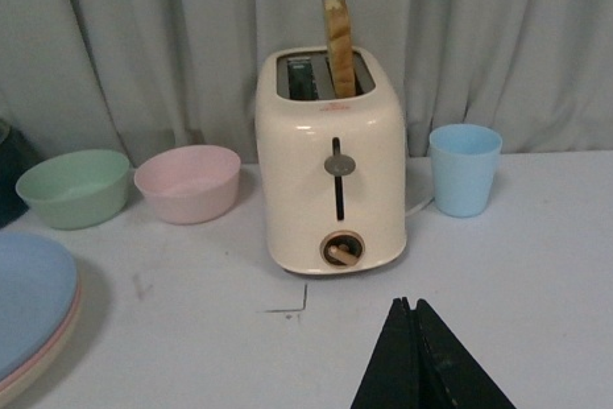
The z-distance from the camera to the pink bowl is 64 centimeters.
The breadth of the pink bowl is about 11 centimeters.
